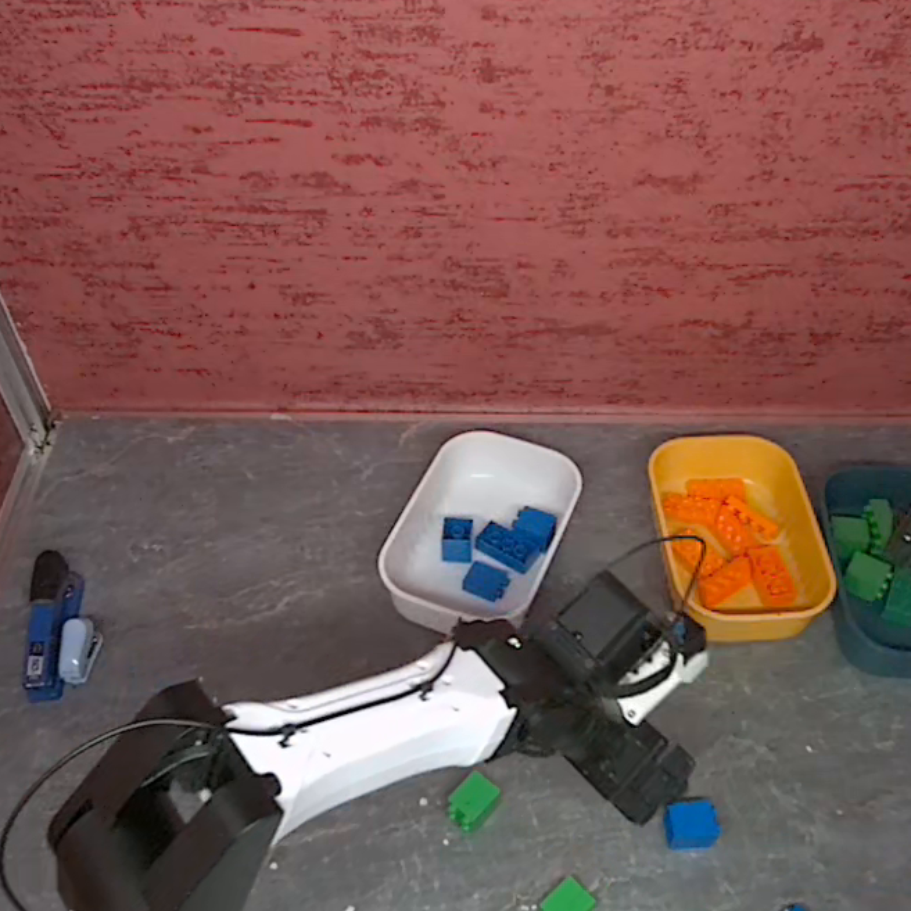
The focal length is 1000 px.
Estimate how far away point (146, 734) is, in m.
0.50
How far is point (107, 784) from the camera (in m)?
0.51
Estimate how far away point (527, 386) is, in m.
1.24
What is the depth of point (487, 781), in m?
0.91
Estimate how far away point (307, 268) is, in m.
1.09
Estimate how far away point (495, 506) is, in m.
1.14
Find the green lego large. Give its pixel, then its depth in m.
(473, 797), 0.904 m
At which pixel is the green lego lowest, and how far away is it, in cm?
(570, 904), 85.9 cm
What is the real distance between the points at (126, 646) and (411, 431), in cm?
41.7
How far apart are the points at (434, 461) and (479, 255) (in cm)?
22.7
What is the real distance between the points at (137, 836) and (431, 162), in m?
0.72
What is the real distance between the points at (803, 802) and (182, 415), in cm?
84.4
